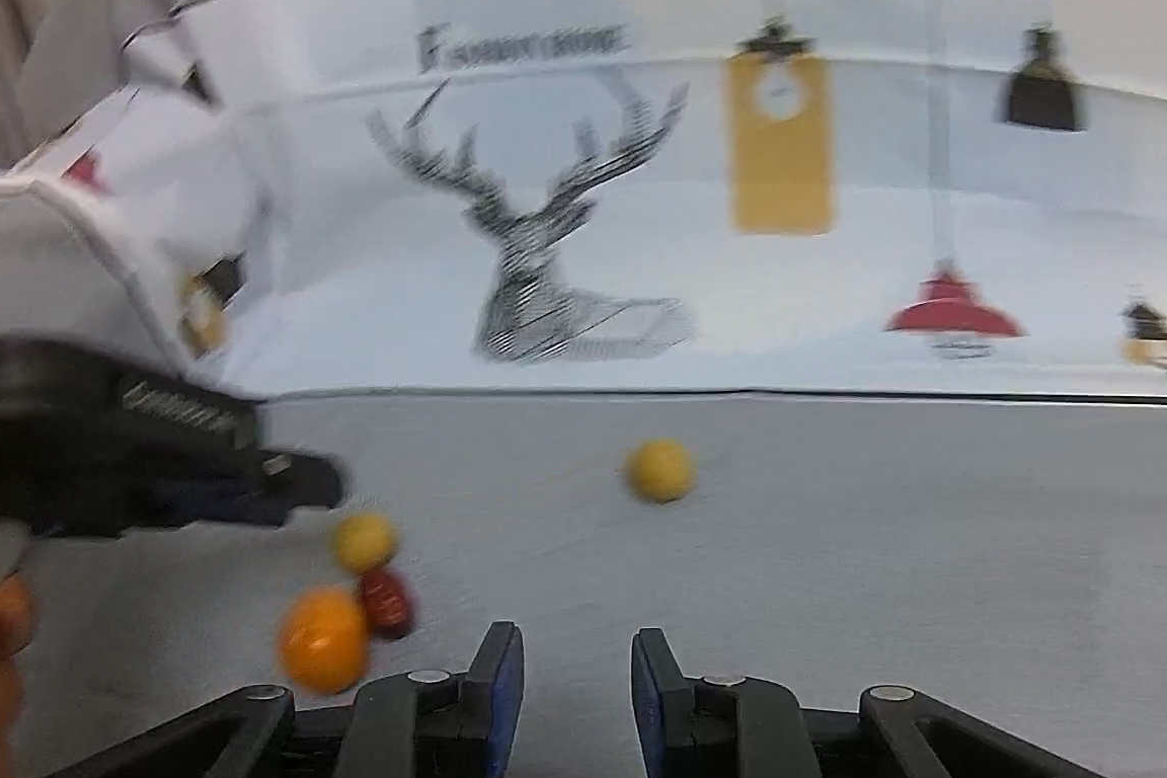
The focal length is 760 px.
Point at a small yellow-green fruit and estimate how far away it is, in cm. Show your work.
Pixel: (662, 470)
Edges: (631, 485), (690, 456)
Size in pixels = sqrt((690 - 631)^2 + (485 - 456)^2) = 66 px
Actual size: about 2.8 cm
Distance = focal length * actual size / size in pixels = 760 * 2.8 / 66 = 32.2 cm
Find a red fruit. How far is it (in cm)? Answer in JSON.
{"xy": [385, 599], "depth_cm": 29.1}
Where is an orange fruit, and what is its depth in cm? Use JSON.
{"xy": [323, 635], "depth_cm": 26.7}
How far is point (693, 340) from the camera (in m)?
0.410
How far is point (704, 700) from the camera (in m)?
0.104
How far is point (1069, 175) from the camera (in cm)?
37.0
